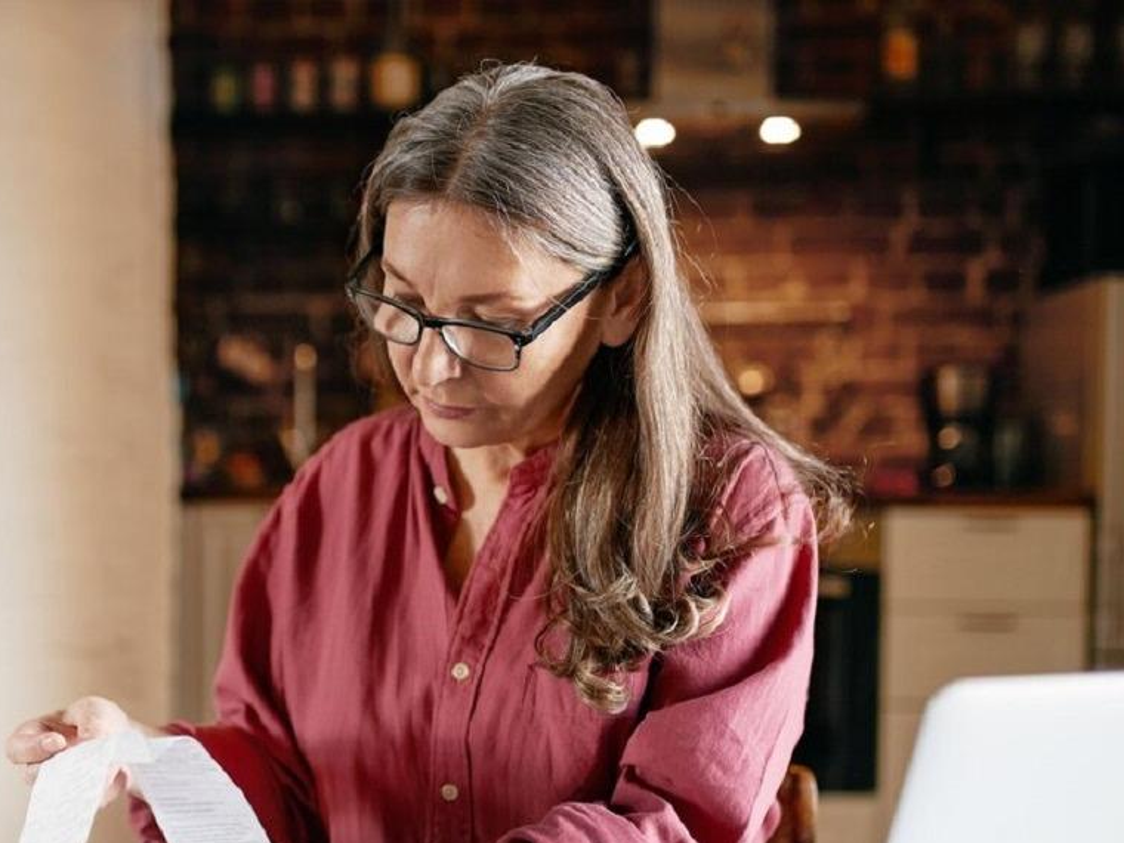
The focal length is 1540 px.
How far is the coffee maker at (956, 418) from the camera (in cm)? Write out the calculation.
Edge pixels: (954, 362), (959, 490)
Actual size: about 33.5 cm
Size in the image = sqrt((959 - 954)^2 + (490 - 362)^2) = 128 px
Depth = focal length * actual size / size in the image = 1540 * 33.5 / 128 = 403.0 cm
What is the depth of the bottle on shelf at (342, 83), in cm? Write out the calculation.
Edge pixels: (343, 55), (343, 112)
Actual size: about 15.9 cm
Size in the image = 112 - 55 = 57 px
Depth = focal length * actual size / size in the image = 1540 * 15.9 / 57 = 429.6 cm
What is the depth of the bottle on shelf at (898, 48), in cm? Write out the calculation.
Edge pixels: (900, 0), (900, 86)
Actual size: about 23.1 cm
Size in the image = 86 - 0 = 86 px
Depth = focal length * actual size / size in the image = 1540 * 23.1 / 86 = 413.7 cm
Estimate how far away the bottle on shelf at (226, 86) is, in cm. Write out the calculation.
Edge pixels: (224, 64), (224, 114)
Actual size: about 13.8 cm
Size in the image = 114 - 64 = 50 px
Depth = focal length * actual size / size in the image = 1540 * 13.8 / 50 = 425.0 cm
